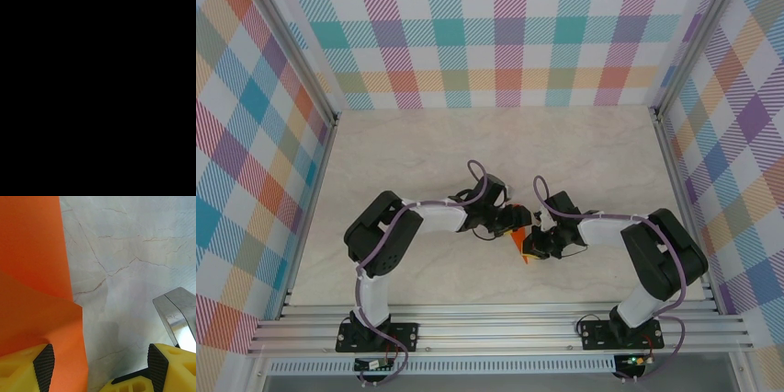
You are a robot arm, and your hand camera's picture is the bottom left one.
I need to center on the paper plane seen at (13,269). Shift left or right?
left

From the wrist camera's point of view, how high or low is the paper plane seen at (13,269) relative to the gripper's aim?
4.7 cm up

